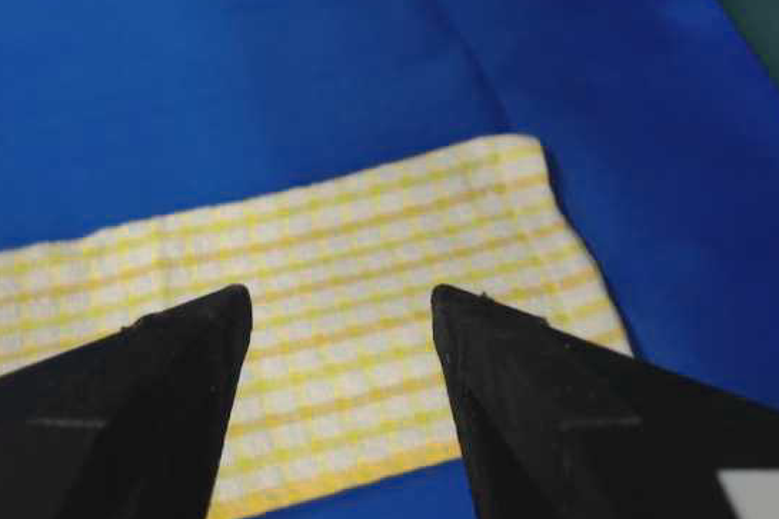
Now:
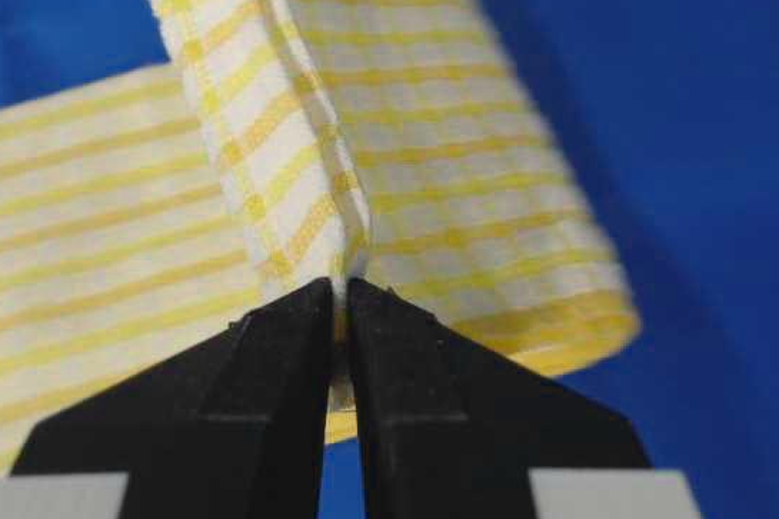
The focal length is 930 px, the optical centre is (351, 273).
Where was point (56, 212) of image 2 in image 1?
out of view
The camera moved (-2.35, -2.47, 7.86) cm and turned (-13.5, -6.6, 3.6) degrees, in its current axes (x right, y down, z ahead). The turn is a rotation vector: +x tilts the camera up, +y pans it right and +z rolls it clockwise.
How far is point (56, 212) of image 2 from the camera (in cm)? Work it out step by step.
In image 1: out of view, so can't triangulate
Depth ≈ 29.5 cm
